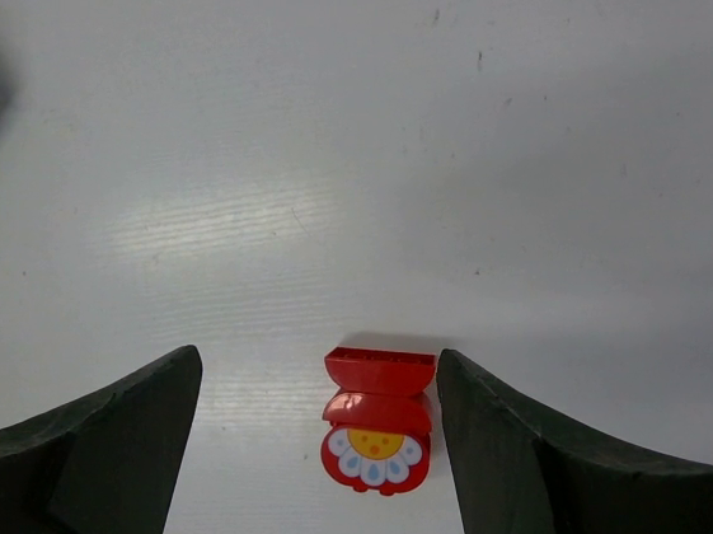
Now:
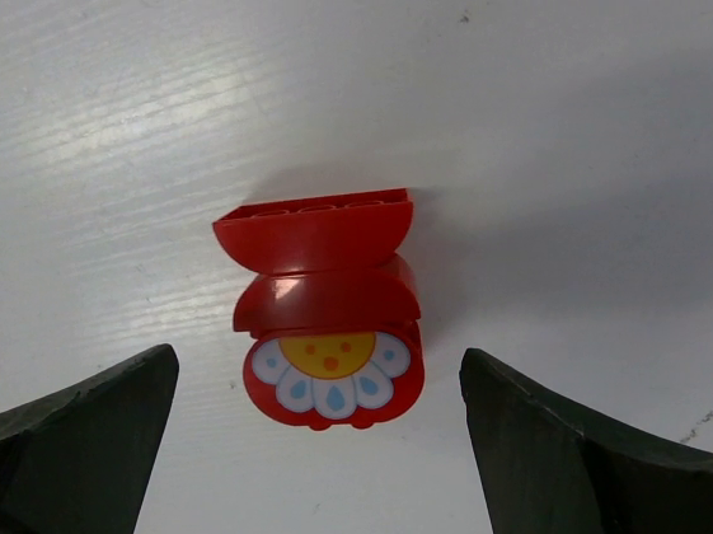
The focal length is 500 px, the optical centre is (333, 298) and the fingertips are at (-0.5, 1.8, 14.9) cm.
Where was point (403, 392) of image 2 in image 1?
[414, 475]
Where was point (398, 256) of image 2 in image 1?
[424, 393]
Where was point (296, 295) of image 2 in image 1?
[363, 405]
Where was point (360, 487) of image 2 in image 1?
out of view
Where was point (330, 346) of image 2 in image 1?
[376, 439]
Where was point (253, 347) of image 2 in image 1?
[331, 431]
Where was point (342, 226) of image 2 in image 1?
[394, 371]
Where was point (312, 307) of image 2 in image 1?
[370, 414]
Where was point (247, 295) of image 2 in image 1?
[334, 400]
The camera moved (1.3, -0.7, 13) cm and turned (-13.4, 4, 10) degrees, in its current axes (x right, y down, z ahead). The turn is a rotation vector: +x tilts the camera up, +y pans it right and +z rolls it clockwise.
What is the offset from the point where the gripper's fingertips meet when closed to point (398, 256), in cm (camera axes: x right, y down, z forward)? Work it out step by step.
In image 1: (424, 393)
Lens distortion: small
Corrected for the turn = (424, 393) rotated by (13.4, -4, -10) degrees = (392, 261)
Parallax in x = 392 - 398 = -6 px, too small to triangulate
Depth by eye ≈ 17.9 cm
Right of the camera = (x - centre x) * depth / focal length = (398 - 333) * 17.9 / 500 = 2.3 cm
Down from the camera = (y - centre y) * depth / focal length = (256 - 298) * 17.9 / 500 = -1.5 cm
From the fingertips = (right, down, depth) - fingertips = (2.3, -1.5, 17.9) - (-0.5, 1.8, 14.9) = (2.8, -3.3, 3.0) cm
Between the fingers? no
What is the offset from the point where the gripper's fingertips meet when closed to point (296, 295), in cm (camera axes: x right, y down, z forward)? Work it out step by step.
In image 1: (363, 405)
Lens distortion: small
Corrected for the turn = (363, 405) rotated by (13.4, -4, -10) degrees = (335, 283)
Parallax in x = 335 - 296 = 39 px
Pixels from centre = 335 - 333 = 2 px
Depth = (focal length * move right - pixels from centre * move ahead) / parallax = (500 * 1.3 - 2 * 13) / 39 = (650 - 26) / 39 = 624 / 39 = 16.0 cm
Right of the camera = (x - centre x) * depth / focal length = (296 - 333) * 16.0 / 500 = -1.2 cm
Down from the camera = (y - centre y) * depth / focal length = (295 - 298) * 16.0 / 500 = -0.1 cm
From the fingertips = (right, down, depth) - fingertips = (-1.2, -0.1, 16.0) - (-0.5, 1.8, 14.9) = (-0.7, -1.9, 1.1) cm
Between the fingers? no
